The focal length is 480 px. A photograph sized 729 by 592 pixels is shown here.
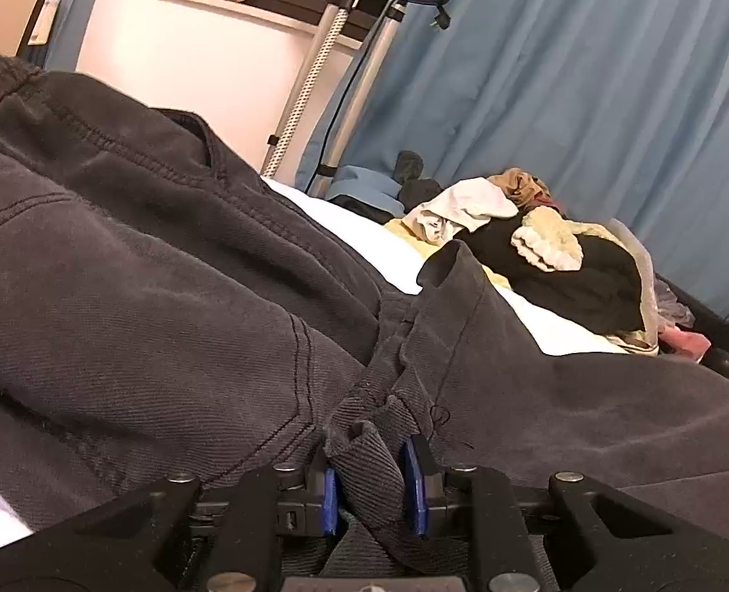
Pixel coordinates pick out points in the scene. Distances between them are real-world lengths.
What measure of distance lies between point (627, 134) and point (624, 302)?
0.62 metres

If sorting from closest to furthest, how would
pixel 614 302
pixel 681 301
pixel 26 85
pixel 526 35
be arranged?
pixel 26 85 → pixel 614 302 → pixel 526 35 → pixel 681 301

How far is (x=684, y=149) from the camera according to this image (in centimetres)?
127.2

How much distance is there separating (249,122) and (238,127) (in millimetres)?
39

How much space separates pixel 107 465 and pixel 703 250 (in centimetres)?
186.7

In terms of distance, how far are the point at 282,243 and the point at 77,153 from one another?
0.455 feet

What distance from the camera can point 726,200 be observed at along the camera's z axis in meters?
1.34

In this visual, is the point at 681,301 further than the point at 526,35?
Yes

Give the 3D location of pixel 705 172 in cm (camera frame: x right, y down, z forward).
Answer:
(116.3, -45.0, 131.3)

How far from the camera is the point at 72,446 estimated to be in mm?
122

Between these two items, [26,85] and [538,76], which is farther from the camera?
[538,76]

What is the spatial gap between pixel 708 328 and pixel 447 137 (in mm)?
1178

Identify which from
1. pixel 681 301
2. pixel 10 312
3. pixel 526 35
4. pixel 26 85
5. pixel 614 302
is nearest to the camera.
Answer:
pixel 10 312

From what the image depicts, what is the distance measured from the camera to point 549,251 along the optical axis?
1.02 metres

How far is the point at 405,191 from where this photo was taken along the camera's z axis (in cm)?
128.8

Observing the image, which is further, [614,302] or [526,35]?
[526,35]

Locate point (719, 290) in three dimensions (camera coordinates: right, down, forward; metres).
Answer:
(1.372, -0.050, 1.497)

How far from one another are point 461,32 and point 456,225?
63.1cm

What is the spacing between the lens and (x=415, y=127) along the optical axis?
1.37m

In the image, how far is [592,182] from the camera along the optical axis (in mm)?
1389

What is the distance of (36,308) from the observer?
0.12 meters

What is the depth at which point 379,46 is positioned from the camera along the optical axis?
0.99m

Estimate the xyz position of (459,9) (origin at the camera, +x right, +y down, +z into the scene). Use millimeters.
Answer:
(264, -825, 1186)
